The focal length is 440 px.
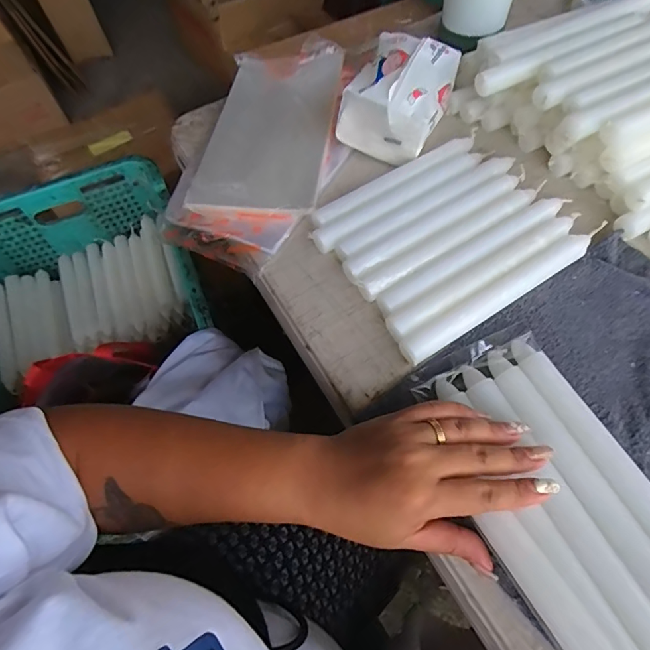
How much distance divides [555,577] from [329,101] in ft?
1.555

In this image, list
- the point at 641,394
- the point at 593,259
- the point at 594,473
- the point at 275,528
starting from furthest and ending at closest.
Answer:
the point at 275,528 > the point at 593,259 > the point at 641,394 > the point at 594,473

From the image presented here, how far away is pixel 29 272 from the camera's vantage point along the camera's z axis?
0.795 meters

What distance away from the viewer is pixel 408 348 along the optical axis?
33.7 centimetres

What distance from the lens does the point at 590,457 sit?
0.277m

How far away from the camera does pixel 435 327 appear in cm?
34.5

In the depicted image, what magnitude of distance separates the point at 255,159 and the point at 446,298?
9.96 inches

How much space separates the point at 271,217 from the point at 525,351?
253mm

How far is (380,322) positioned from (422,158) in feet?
0.627

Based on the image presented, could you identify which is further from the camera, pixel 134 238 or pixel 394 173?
pixel 134 238

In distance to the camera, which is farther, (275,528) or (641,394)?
(275,528)

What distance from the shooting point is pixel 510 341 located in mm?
338

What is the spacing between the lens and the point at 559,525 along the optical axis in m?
0.259

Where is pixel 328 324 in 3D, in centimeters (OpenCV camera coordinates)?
(0.3, -0.1, 37.7)

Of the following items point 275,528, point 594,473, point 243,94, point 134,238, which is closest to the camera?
point 594,473

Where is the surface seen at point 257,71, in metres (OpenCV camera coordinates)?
(-0.081, -0.304, 0.532)

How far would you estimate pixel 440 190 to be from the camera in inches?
16.66

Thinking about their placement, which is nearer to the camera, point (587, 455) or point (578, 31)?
point (587, 455)

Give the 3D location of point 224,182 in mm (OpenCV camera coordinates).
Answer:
(-100, -142, 443)

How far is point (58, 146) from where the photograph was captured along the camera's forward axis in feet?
3.888

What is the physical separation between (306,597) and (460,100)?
1.740ft

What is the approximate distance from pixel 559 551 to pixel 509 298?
18.8 centimetres

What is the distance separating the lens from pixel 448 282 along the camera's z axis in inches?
14.50
